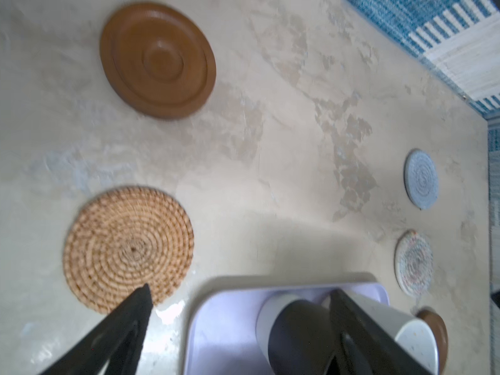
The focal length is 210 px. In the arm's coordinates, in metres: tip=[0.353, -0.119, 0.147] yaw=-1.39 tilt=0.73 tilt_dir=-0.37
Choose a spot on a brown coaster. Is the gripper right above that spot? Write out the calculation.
Brown coaster: pixel (129, 242)
Spot straight below the gripper: (181, 252)
Gap right in the image: about -0.047 m
Gap up in the image: about 0.011 m
Image right, in the arm's axes = (cos(yaw), sin(yaw)) = (cos(-1.39), sin(-1.39)) = (0.180, -0.984)
Image up, in the arm's axes = (-sin(yaw), cos(yaw)) = (0.984, 0.180)
Move = gap right * image right + gap up * image up = -0.047 * (0.180, -0.984) + 0.011 * (0.984, 0.180) = (0.002, 0.048) m
Goal = tip + move = (0.353, -0.119) + (0.002, 0.048) = (0.355, -0.071) m
Length of the move = sqrt(0.002^2 + 0.048^2) = 0.048 m
Lined up (within 0.02 m)? 0.048 >= 0.02, so no
